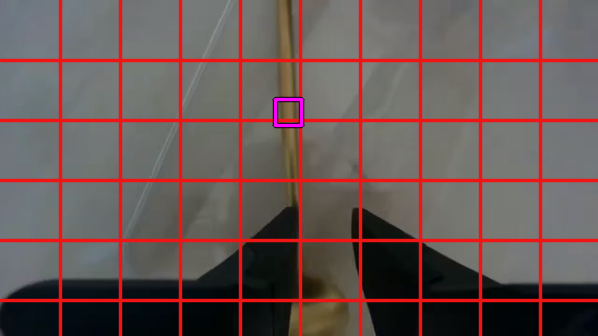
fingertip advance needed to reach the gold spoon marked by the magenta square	2.9 centimeters
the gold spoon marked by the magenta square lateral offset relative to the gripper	left 1.5 centimeters
